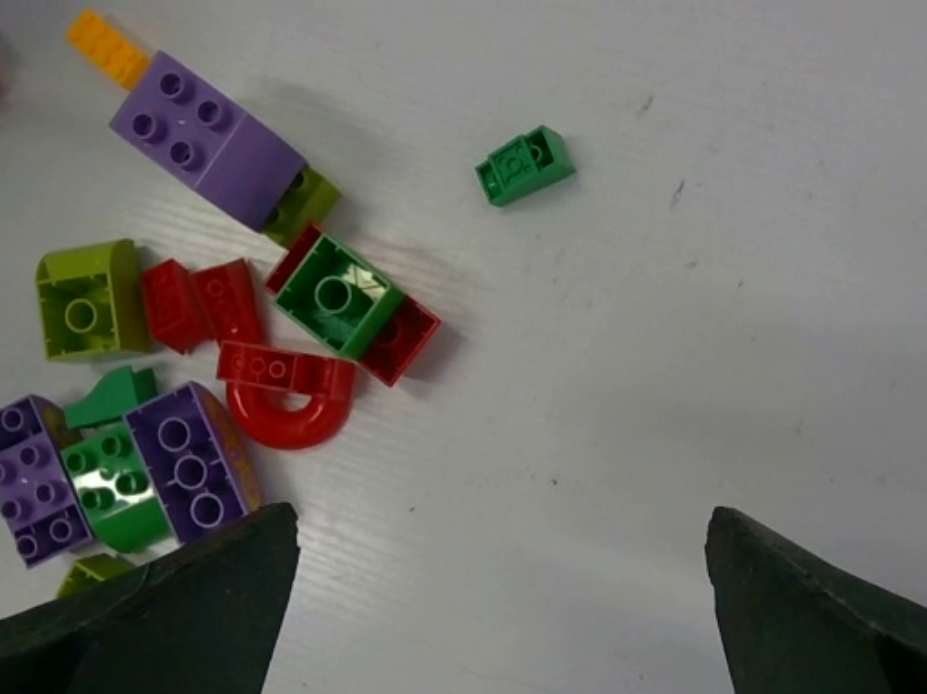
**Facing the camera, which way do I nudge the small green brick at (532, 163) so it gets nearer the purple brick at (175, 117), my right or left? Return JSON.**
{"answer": "right"}

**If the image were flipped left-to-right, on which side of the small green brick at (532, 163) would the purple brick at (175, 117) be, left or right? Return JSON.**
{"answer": "right"}

